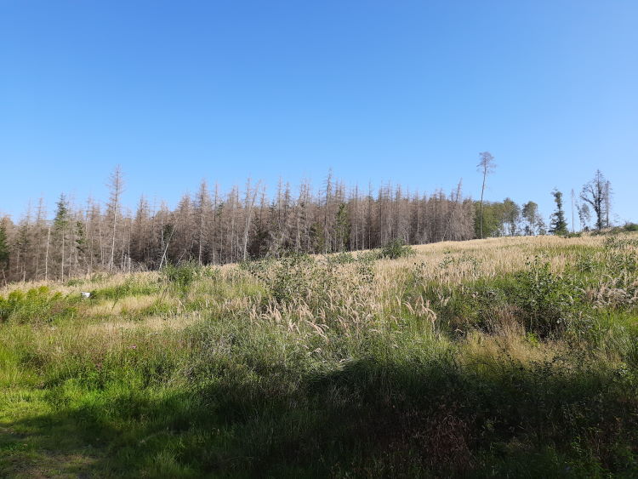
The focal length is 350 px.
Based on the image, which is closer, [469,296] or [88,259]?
[469,296]

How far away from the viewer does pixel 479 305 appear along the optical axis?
6730 millimetres

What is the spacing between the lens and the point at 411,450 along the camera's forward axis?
2871mm

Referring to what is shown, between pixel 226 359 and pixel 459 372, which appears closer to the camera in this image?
pixel 459 372

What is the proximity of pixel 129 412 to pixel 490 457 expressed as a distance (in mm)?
3920

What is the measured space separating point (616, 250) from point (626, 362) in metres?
9.83

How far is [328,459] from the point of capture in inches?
119

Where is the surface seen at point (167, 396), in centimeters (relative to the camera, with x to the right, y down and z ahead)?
(-194, 201, 445)

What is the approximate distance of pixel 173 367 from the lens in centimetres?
525

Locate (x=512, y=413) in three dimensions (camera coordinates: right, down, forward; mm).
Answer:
(1924, 1734, 3455)

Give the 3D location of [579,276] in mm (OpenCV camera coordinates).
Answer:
(5751, 826, 7664)

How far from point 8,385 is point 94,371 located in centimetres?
115

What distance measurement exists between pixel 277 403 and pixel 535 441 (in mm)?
2622

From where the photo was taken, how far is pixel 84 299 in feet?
37.5

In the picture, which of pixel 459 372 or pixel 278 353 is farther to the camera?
pixel 278 353

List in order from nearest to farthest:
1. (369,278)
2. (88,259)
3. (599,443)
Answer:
(599,443), (369,278), (88,259)

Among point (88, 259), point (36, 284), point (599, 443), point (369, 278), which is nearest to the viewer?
point (599, 443)

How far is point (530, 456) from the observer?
277 centimetres

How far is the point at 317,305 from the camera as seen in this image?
7605 mm

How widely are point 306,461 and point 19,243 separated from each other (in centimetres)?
6697

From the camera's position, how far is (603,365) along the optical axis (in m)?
4.05

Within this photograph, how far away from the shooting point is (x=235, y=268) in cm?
1578

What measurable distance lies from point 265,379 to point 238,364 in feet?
2.38
